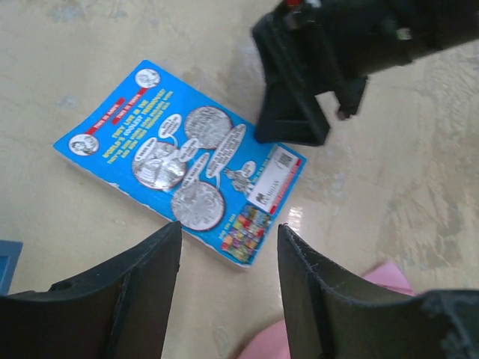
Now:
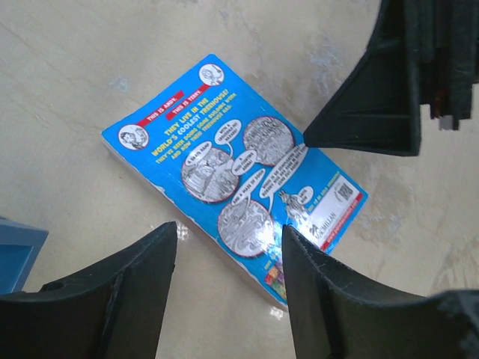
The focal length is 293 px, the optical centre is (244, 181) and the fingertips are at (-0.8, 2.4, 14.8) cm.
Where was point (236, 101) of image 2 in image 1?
[174, 97]
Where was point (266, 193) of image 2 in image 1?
[212, 173]
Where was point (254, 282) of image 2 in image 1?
[210, 250]
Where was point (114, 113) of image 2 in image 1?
[65, 128]
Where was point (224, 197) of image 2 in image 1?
[174, 183]
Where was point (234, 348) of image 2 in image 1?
[208, 315]
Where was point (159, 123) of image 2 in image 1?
[105, 129]
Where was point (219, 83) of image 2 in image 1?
[156, 84]
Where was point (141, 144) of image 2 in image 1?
[91, 150]
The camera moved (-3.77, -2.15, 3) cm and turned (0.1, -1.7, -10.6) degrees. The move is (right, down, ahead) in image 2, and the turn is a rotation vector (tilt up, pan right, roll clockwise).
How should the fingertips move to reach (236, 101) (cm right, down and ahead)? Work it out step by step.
Same point in image 1: (174, 97)
Lens distortion: small
Corrected for the turn = (174, 97) rotated by (-0.1, 1.7, 10.6) degrees = (200, 87)
Disparity in x = 200 - 236 = -36 px
Pixels from centre = 200 - 244 = -44 px
Depth = (focal length * move right - pixels from centre * move ahead) / disparity = (293 * (-3.77) - (-44) * 3) / (-36) = (-1104.61 - (-132)) / (-36) = -972.61 / (-36) = 27.0 cm
Right of the camera = (x - centre x) * depth / focal length = (236 - 244) * 27.0 / 293 = -0.7 cm
Down from the camera = (y - centre y) * depth / focal length = (101 - 181) * 27.0 / 293 = -7.4 cm
From the fingertips = (right, down, depth) - fingertips = (-0.7, -7.4, 27.0) - (-0.8, 2.4, 14.8) = (0.1, -9.8, 12.2) cm
Between the fingers? no
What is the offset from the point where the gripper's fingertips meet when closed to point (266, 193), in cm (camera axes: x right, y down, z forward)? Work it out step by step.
Same point in image 1: (212, 173)
Lens distortion: small
Corrected for the turn = (212, 173) rotated by (-0.1, 1.7, 10.6) degrees = (223, 169)
Disparity in x = 223 - 266 = -43 px
Pixels from centre = 223 - 244 = -21 px
Depth = (focal length * move right - pixels from centre * move ahead) / disparity = (293 * (-3.77) - (-21) * 3) / (-43) = (-1104.61 - (-63)) / (-43) = -1041.61 / (-43) = 24.2 cm
Right of the camera = (x - centre x) * depth / focal length = (266 - 244) * 24.2 / 293 = 1.8 cm
Down from the camera = (y - centre y) * depth / focal length = (193 - 181) * 24.2 / 293 = 1.0 cm
From the fingertips = (right, down, depth) - fingertips = (1.8, 1.0, 24.2) - (-0.8, 2.4, 14.8) = (2.6, -1.4, 9.4) cm
Between the fingers? no
